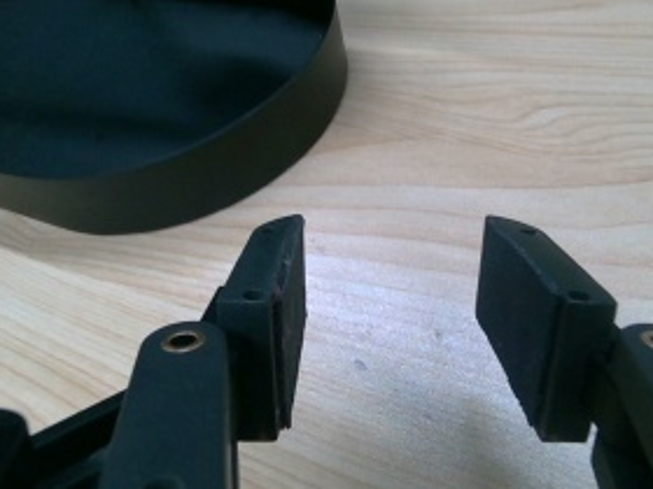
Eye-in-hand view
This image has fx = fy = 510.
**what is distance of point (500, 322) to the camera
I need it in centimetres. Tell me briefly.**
Depth: 9.5 cm.

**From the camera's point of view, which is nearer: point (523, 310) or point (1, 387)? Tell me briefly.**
Point (523, 310) is closest.

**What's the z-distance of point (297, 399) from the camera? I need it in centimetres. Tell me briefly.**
About 13.3 cm from the camera.

